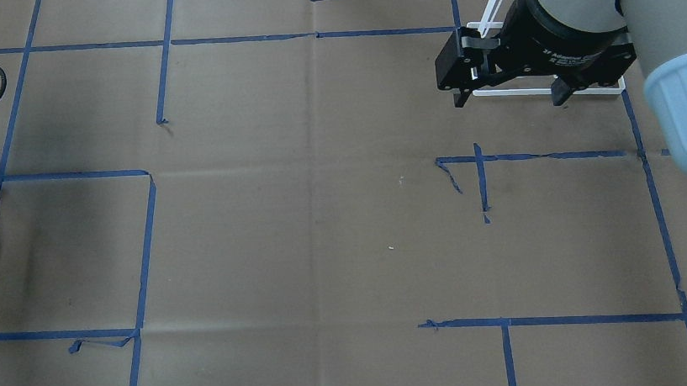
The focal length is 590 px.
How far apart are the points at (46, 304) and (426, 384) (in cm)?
52.7
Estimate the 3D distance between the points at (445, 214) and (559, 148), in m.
0.204
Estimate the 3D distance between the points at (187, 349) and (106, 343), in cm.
11.3
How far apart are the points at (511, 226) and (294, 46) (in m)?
0.447
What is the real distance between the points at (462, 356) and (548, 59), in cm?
47.0
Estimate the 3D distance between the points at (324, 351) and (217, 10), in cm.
59.5
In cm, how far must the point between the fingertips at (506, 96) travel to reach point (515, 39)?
13.4
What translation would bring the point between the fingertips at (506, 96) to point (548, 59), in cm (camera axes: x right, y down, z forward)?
-1.7, -0.8, -13.5
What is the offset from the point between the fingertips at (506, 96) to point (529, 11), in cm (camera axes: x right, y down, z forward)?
-3.9, -3.7, -15.4
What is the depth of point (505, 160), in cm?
87.0
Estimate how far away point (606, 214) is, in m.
0.830
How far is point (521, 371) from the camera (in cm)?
74.9
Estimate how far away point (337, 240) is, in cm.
83.3
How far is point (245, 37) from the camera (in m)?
0.988
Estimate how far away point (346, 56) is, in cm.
96.0
